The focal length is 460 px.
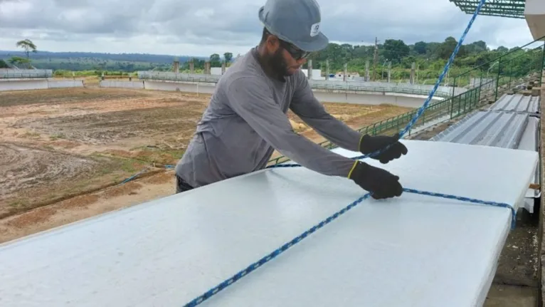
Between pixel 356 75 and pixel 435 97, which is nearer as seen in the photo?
pixel 435 97

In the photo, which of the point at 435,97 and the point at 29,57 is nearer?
the point at 435,97

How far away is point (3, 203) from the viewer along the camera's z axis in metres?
12.2

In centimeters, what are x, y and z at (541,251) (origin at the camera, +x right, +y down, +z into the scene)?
(125, 45, 211)

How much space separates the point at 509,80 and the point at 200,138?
17554mm

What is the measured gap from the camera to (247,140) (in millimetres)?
2387

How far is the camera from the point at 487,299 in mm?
2523

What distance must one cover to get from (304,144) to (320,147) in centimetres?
8

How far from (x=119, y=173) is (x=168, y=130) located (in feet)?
27.3

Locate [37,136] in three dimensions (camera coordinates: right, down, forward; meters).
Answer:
(-10.96, -0.80, 21.22)

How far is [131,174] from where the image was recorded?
15.3 m

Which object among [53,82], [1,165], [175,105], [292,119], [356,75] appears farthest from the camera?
[356,75]

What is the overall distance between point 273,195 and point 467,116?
6495 mm

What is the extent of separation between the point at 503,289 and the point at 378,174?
125 cm

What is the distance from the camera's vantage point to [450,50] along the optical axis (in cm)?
4553

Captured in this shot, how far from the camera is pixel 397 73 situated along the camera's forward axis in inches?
1901

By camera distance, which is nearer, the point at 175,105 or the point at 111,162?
the point at 111,162

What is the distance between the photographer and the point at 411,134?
24.2ft

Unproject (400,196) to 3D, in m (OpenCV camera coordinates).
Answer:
(0.60, 0.20, 2.12)

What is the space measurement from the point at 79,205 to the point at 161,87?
38414mm

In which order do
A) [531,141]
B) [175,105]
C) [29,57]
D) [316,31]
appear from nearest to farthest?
[316,31] < [531,141] < [175,105] < [29,57]

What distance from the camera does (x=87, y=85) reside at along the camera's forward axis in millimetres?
49688

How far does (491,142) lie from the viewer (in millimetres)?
4898
